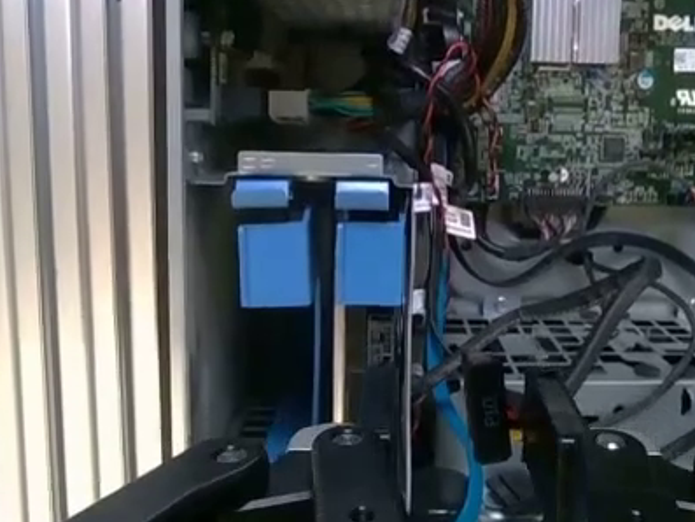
Find the distance between the black plug and the camera. I need it in millimeters.
=> ~163 mm.
What length does the black plug have? I need it in millimeters.
=> ~25 mm.
The motherboard is how far from the camera? I need it in millimeters.
=> ~346 mm.
